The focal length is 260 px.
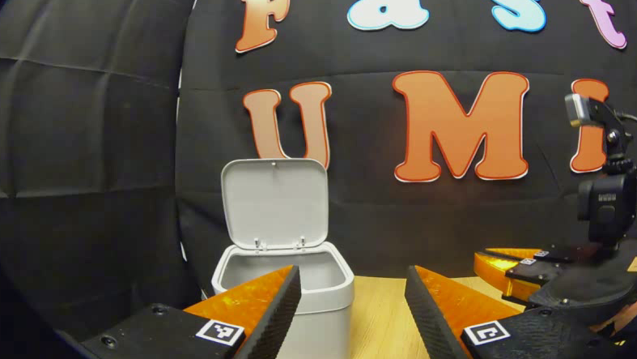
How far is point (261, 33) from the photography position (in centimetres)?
77.6

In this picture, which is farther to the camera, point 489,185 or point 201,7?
point 201,7

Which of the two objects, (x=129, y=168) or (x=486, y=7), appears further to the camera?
(x=129, y=168)

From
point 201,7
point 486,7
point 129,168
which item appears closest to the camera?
point 486,7

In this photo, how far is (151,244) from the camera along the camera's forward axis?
0.79 meters

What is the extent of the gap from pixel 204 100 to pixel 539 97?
1111 millimetres

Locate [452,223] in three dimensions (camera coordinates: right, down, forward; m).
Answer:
(0.379, 0.155, 0.666)

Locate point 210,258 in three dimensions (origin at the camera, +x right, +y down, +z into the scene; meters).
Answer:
(-0.454, 0.381, 0.973)

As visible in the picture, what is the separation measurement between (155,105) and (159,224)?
1.629ft

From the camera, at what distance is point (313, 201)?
1.738 ft

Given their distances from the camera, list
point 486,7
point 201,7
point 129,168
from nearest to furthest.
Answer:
point 486,7
point 129,168
point 201,7

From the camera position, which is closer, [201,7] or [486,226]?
[486,226]

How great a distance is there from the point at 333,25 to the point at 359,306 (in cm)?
97.6

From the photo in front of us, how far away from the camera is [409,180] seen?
681mm

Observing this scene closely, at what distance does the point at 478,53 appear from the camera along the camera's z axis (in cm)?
51.8

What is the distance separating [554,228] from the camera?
539mm

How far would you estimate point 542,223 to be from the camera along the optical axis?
0.55 meters

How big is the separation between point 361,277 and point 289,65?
846mm

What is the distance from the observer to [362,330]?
56.8cm

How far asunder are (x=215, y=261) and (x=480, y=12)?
1368 mm

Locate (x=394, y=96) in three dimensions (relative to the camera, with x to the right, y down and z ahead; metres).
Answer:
(0.203, -0.252, 0.638)

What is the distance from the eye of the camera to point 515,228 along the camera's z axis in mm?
595

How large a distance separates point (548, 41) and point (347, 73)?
0.63 metres
